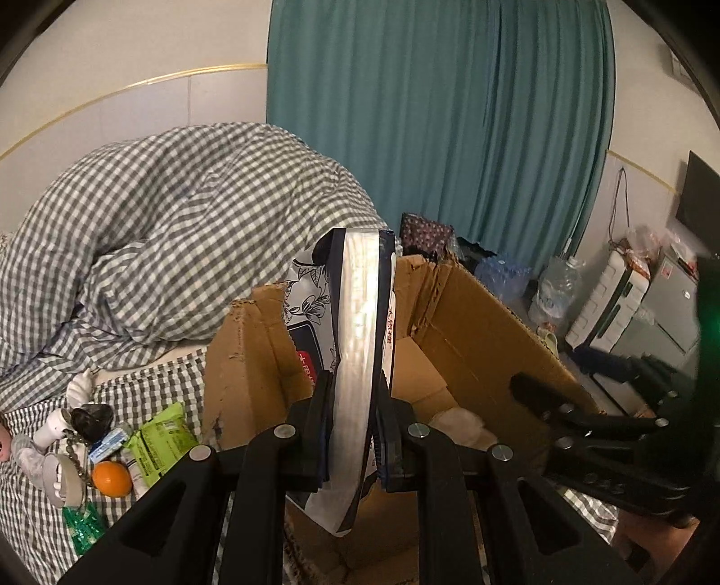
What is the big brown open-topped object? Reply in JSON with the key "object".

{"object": "cardboard box"}

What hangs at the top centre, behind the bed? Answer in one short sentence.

It is a teal curtain.

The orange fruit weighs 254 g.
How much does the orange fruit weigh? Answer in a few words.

254 g

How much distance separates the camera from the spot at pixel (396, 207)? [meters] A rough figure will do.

1.7m

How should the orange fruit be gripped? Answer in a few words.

Gently, around its sides

